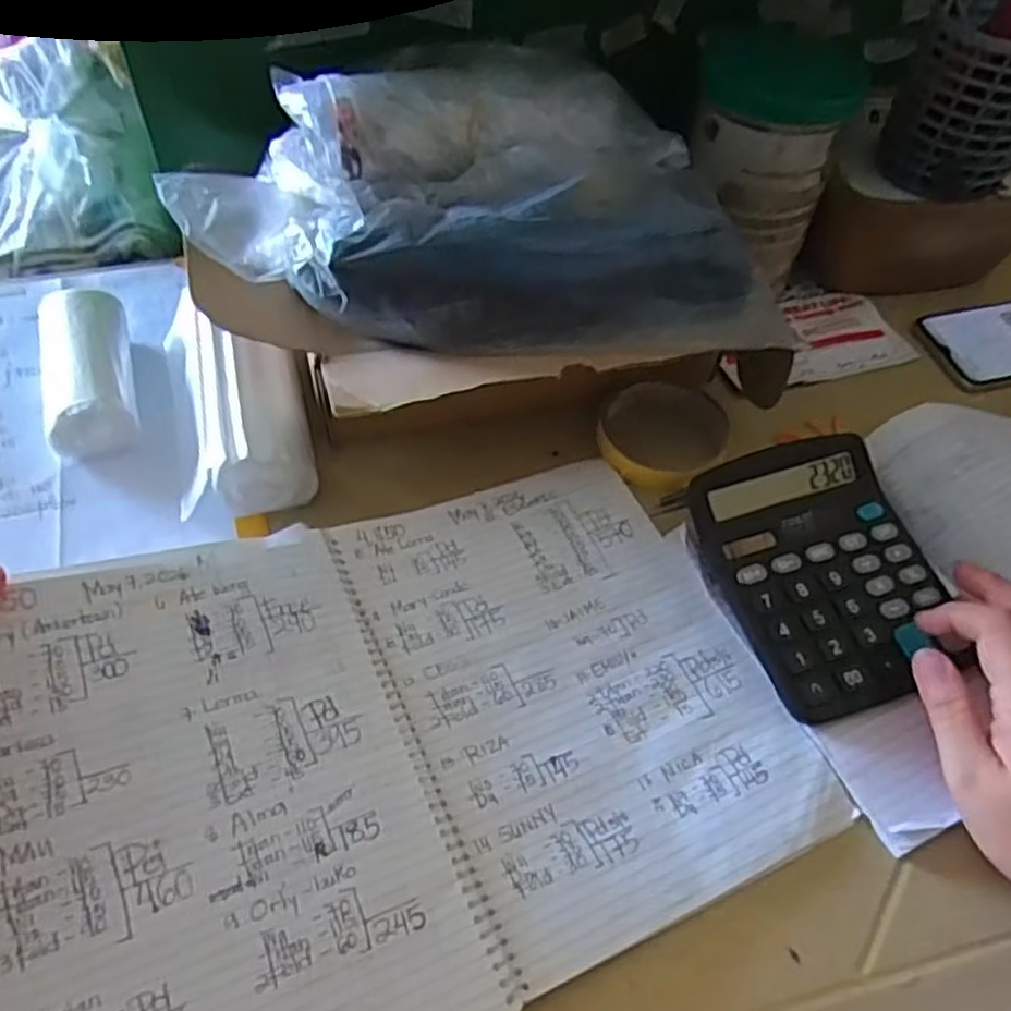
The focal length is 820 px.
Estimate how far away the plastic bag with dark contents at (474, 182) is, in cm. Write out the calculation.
Endpoints: (159, 202), (717, 198)
Actual span ≈ 32.5 cm
Apparent span = sqrt((717 - 159)^2 + (202 - 198)^2) = 558 px
Distance from the camera = focal length * actual span / apparent span = 820 * 32.5 / 558 = 47.8 cm
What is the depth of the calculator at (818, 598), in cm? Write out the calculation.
Endpoints: (750, 453), (891, 702)
Actual span ≈ 15.5 cm
Apparent span = sqrt((891 - 750)^2 + (702 - 453)^2) = 286 px
Distance from the camera = focal length * actual span / apparent span = 820 * 15.5 / 286 = 44.4 cm
